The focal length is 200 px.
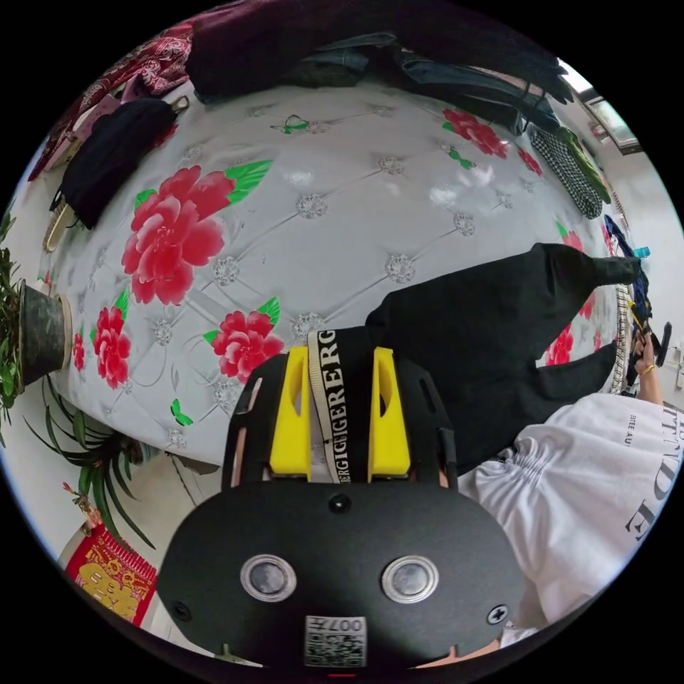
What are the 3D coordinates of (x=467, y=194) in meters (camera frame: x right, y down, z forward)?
(0.156, -0.191, 0.180)

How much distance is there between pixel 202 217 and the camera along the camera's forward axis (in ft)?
0.524

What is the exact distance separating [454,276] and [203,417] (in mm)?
310

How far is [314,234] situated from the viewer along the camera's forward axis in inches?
6.86

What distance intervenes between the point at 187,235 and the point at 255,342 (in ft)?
0.491

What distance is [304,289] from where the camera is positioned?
0.180m

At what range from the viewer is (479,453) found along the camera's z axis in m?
0.202

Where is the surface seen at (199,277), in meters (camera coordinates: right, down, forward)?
(-0.149, -0.071, 0.169)

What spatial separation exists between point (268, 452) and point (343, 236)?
185mm

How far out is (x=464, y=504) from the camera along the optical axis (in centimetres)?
4.3

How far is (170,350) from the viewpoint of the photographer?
173 millimetres

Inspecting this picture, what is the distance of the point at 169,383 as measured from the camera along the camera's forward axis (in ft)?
0.572

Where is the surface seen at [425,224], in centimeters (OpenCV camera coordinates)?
(8.8, -13.1, 18.1)

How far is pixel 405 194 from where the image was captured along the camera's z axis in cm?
17.6

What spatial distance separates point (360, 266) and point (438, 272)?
0.273 feet

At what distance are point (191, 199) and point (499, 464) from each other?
1.695ft

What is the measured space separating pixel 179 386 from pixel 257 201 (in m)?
0.216

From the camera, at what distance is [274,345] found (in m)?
0.182
